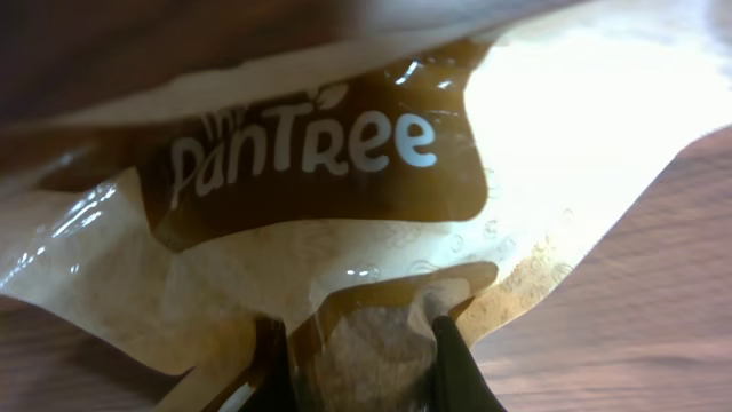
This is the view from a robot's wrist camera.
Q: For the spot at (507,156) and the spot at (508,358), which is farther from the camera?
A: The spot at (508,358)
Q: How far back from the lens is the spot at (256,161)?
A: 3.1 inches
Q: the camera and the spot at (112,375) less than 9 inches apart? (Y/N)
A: Y
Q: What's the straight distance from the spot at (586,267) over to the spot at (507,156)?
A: 1.9 inches
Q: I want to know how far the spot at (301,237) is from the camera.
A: 3.0 inches
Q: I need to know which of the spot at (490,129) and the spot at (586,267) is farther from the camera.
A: The spot at (586,267)
